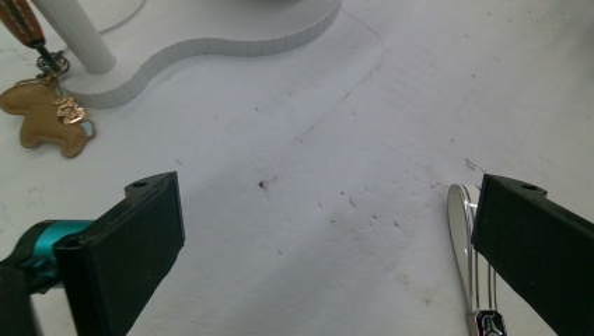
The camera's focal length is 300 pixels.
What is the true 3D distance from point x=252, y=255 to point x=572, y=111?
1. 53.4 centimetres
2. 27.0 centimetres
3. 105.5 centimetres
2. 27.0 centimetres
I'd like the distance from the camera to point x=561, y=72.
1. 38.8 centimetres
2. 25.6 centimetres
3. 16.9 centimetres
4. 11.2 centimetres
2. 25.6 centimetres
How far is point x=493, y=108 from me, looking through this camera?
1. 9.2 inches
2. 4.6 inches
1. 9.2 inches
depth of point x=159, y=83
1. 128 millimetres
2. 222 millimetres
2. 222 millimetres
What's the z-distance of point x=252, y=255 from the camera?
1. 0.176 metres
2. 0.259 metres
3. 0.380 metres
1. 0.176 metres
